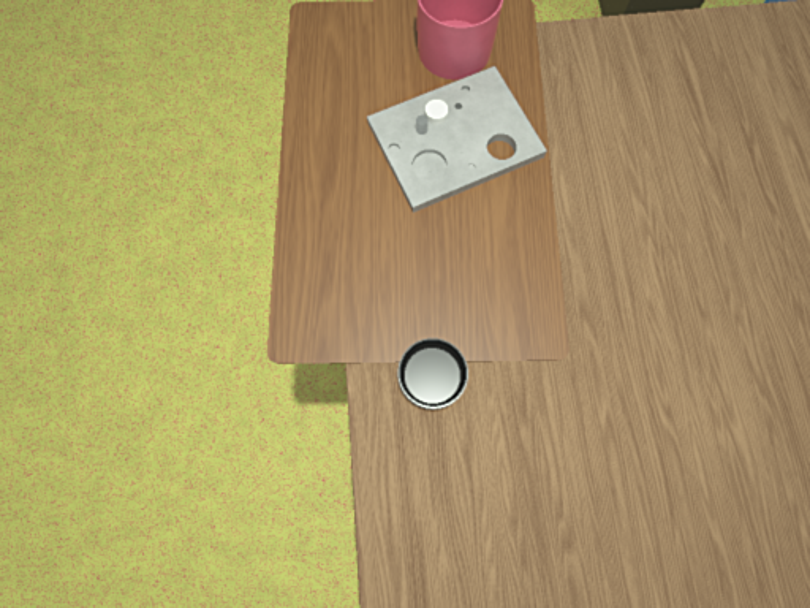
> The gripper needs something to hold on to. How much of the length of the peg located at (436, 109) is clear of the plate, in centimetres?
1.4 centimeters.
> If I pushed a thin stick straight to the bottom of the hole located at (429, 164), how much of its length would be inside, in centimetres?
0.9 centimeters.
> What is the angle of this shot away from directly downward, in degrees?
16 degrees.
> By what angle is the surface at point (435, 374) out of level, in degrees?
0 degrees.
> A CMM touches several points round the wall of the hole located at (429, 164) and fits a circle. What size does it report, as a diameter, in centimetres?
5.0 centimeters.
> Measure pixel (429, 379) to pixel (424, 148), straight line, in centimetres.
33.2 centimeters.
